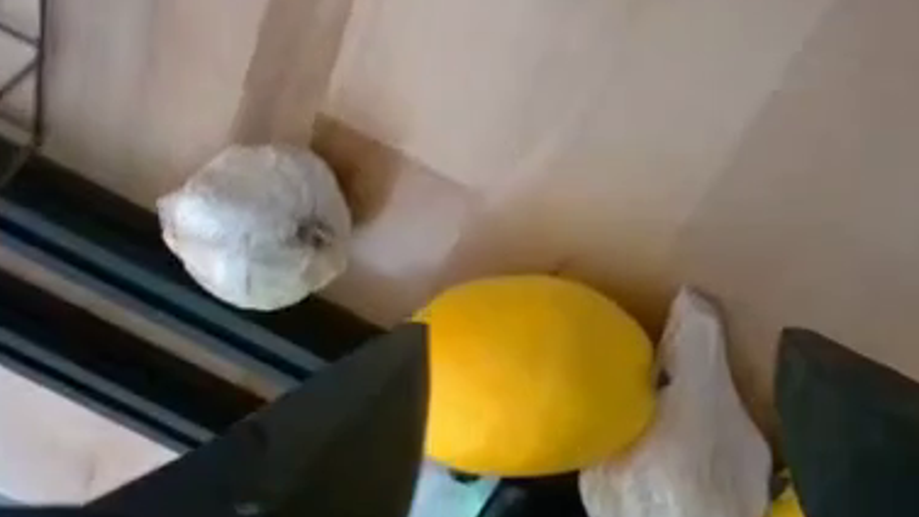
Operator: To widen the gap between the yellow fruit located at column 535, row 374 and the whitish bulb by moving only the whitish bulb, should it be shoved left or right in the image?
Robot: right
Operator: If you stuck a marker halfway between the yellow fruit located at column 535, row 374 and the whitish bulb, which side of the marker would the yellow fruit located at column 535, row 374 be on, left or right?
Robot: left
